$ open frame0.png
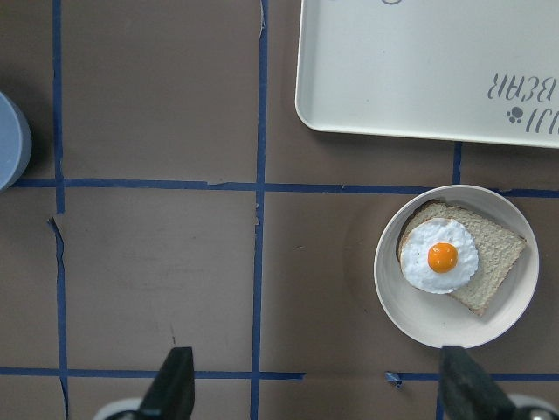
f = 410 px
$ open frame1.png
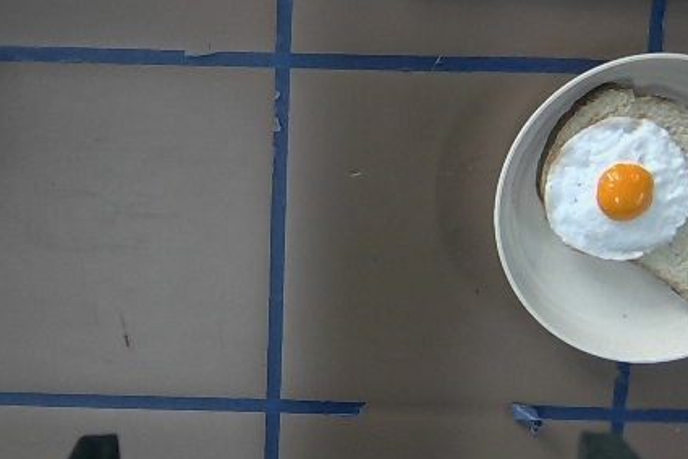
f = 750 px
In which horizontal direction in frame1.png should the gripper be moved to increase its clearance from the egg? left
